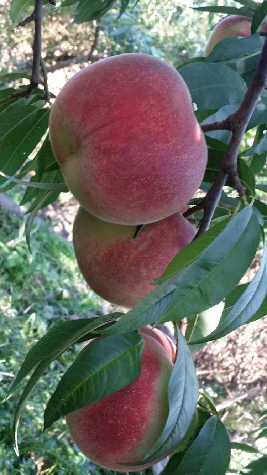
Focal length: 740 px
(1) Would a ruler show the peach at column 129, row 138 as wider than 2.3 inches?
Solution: Yes.
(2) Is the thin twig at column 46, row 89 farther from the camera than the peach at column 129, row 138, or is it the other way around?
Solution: thin twig
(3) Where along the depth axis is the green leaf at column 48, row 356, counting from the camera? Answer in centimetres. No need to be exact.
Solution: 36
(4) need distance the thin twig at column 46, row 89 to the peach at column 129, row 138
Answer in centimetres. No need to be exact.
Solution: 15
